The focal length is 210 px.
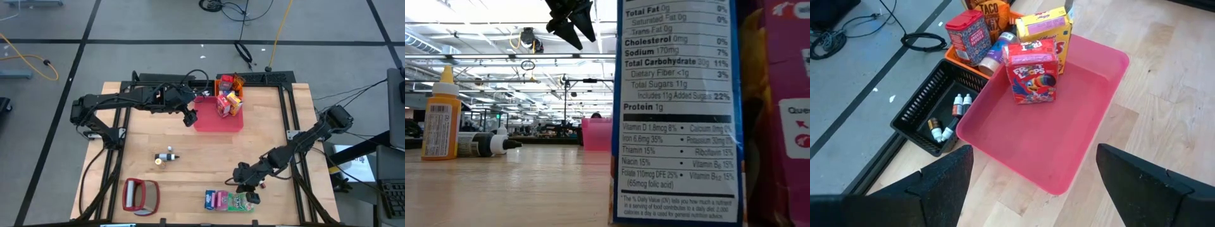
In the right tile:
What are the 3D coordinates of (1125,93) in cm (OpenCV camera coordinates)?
(20.6, -4.2, 37.5)

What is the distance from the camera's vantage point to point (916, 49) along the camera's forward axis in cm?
152.0

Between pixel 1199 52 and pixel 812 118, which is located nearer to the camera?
pixel 1199 52

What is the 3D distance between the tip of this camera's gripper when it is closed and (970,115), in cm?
23.8

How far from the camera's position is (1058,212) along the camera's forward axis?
0.315m

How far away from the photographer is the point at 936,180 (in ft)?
0.223

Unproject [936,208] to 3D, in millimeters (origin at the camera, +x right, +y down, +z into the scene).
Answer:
(-26, 31, 69)

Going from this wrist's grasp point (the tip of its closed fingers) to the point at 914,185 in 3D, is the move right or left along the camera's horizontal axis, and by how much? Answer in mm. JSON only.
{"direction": "left", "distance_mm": 42}

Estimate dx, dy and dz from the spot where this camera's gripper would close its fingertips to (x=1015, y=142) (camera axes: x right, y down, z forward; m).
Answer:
(-0.008, 0.028, 0.254)

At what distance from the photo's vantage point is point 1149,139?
1.112 feet

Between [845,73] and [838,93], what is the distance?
176 millimetres

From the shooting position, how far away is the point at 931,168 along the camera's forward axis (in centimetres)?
7.7

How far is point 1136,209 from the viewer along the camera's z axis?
0.076m

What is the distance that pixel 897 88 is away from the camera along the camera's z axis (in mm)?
1458

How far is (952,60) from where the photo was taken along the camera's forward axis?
0.374m

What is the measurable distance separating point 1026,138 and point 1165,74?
0.288m

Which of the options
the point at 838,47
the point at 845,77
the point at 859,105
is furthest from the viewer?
the point at 838,47

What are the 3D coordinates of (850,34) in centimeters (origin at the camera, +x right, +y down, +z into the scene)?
(-139.0, -69.9, 172.3)

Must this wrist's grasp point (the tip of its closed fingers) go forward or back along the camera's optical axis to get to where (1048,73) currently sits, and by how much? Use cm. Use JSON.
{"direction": "forward", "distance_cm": 18.6}

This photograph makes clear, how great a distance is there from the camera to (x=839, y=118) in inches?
56.13

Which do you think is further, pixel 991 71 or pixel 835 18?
pixel 835 18

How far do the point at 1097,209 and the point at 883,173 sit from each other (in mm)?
372

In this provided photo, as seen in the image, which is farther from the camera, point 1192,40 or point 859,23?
point 859,23

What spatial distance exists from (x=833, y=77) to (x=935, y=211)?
205.8cm

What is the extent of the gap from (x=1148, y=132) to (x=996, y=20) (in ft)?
1.125

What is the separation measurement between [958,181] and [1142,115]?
367 millimetres

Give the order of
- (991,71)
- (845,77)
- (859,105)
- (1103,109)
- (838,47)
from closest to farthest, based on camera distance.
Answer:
1. (1103,109)
2. (991,71)
3. (859,105)
4. (845,77)
5. (838,47)
